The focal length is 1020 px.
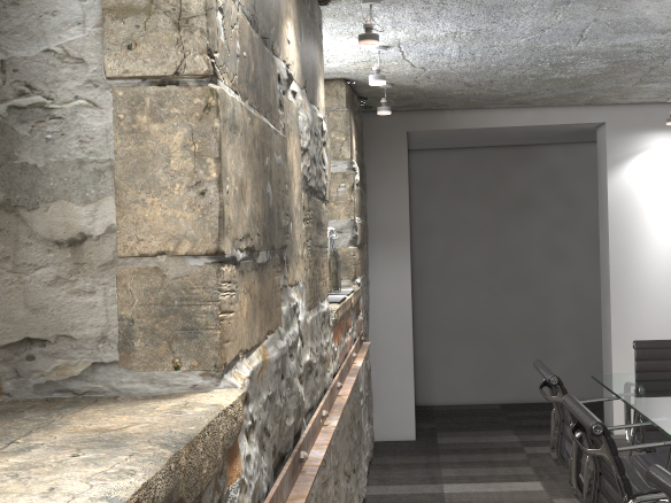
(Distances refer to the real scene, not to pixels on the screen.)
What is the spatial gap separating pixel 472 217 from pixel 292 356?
5673 millimetres

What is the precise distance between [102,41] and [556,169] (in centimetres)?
662

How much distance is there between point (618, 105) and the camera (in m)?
6.50

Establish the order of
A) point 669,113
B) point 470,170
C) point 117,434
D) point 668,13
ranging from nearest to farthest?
point 117,434
point 668,13
point 669,113
point 470,170

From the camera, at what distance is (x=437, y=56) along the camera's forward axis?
469cm

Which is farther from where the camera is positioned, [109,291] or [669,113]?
[669,113]

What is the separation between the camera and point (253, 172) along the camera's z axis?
6.30 feet

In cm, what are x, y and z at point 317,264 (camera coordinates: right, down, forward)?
(-5, 4, 318)

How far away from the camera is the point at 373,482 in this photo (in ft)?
18.0

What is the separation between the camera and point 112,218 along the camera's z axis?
1.61m

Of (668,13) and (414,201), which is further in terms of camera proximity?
(414,201)

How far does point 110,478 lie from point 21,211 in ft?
2.28

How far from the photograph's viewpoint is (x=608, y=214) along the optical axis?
6.51 meters

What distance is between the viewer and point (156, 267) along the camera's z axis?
1619 millimetres

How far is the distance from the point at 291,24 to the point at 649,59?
9.04 feet

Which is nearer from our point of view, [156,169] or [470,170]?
[156,169]

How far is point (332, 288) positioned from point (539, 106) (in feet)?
8.48

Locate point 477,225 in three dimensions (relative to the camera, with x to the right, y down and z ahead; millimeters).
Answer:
(1112, -203, 7928)

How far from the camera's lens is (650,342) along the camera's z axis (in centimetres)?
438

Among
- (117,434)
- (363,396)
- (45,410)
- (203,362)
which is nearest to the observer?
(117,434)

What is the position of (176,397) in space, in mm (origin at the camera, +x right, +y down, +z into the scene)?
(-243, 224, 1581)

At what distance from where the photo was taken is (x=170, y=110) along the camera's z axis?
1.60 m

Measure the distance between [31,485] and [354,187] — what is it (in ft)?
14.3
